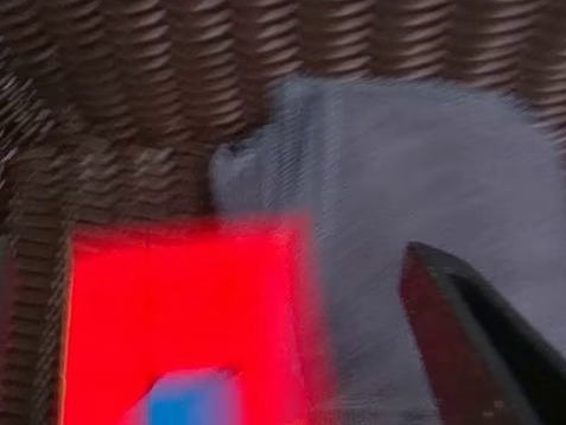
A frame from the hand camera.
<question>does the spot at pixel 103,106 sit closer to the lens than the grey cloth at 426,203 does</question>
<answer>No</answer>
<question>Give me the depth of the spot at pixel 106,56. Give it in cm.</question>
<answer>25.1 centimetres</answer>
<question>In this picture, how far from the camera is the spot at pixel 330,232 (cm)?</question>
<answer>22.8 centimetres</answer>
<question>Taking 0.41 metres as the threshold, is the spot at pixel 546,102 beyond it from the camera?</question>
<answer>No</answer>
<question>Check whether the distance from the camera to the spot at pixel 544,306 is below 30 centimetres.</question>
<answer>Yes</answer>
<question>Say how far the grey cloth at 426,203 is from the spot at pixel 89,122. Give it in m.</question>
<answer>0.128 metres</answer>
